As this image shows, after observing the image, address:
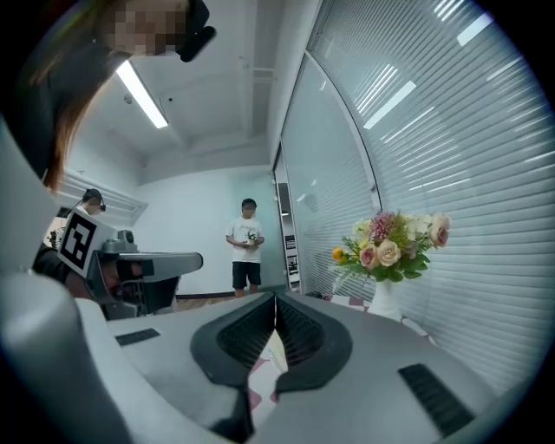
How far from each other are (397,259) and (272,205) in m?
2.290

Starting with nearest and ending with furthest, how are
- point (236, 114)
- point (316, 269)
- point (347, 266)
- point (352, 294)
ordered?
point (347, 266) → point (352, 294) → point (316, 269) → point (236, 114)

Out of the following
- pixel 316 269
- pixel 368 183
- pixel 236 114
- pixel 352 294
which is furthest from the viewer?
pixel 236 114

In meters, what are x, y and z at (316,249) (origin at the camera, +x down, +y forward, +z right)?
(0.175, 0.997, 0.304)

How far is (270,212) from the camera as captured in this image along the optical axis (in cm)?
237.2

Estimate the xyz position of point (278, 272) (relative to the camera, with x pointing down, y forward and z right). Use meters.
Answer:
(0.827, 2.298, 0.026)

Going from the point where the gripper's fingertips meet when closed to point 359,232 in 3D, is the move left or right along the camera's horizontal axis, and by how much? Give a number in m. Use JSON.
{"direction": "right", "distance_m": 0.210}

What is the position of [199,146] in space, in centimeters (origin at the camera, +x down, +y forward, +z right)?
(-172.3, 231.5, -168.1)

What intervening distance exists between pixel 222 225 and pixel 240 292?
3.847ft

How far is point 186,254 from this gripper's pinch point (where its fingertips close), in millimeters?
117

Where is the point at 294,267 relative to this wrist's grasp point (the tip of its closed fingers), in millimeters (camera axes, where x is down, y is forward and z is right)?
(713, 2302, 329)

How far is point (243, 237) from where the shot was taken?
1.792 m

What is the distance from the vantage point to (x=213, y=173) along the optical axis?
230.3cm

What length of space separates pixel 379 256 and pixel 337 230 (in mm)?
546

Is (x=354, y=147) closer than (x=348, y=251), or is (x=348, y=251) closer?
(x=348, y=251)

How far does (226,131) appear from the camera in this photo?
2380 millimetres

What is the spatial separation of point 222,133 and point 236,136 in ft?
1.101

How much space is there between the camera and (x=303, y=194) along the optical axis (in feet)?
3.733

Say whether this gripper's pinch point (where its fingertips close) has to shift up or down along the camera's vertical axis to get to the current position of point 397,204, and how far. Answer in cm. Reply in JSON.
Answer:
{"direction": "up", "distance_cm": 12.7}

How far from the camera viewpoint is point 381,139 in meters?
0.334

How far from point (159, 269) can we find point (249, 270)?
1.843 m

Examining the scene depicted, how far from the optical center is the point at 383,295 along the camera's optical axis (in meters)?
0.237

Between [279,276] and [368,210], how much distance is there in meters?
2.090

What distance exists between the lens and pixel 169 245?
6.745 feet

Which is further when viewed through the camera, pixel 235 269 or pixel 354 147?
pixel 235 269

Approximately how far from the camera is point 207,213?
221.7 centimetres

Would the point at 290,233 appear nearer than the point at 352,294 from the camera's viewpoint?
No
